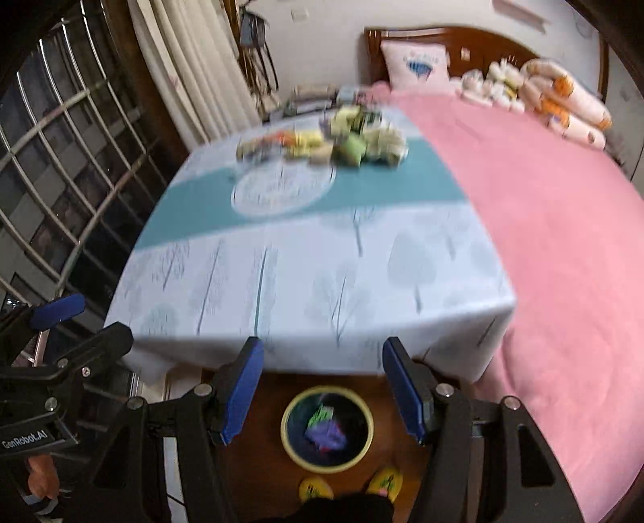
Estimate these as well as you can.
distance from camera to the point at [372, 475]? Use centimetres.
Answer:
Around 62.2 cm.
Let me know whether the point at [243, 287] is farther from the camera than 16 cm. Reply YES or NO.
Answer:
YES
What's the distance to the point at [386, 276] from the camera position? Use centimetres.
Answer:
28.2 cm.
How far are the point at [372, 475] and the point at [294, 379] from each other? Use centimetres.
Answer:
It comes to 47.0 cm.
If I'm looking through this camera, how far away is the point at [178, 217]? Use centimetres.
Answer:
It's about 44.3 cm away.
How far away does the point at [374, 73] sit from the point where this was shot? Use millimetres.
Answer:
Around 1088 mm.
